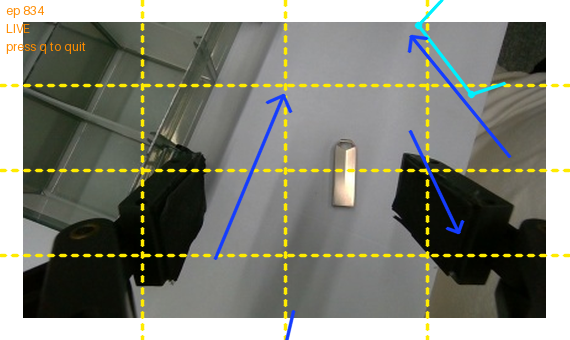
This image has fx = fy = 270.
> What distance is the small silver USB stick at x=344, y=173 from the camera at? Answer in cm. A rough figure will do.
Around 15 centimetres
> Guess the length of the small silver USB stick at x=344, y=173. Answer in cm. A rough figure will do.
Around 4 centimetres
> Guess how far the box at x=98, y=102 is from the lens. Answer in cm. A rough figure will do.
Around 16 centimetres
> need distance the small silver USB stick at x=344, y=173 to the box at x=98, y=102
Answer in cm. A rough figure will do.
Around 15 centimetres
